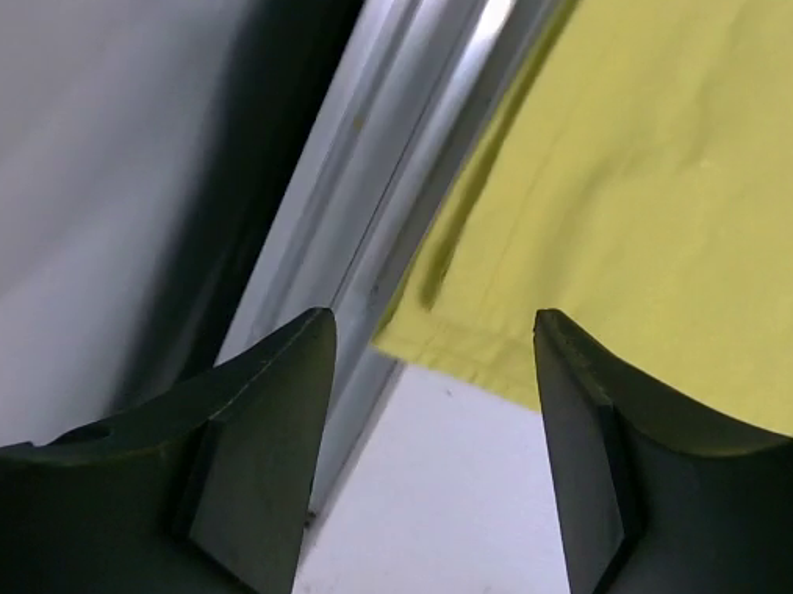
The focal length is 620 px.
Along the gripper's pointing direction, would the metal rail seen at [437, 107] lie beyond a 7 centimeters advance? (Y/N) Y
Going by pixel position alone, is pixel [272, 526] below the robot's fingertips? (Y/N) Y
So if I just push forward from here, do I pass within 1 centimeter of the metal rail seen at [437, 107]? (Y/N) N
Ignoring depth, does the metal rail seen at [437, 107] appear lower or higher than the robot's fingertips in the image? higher
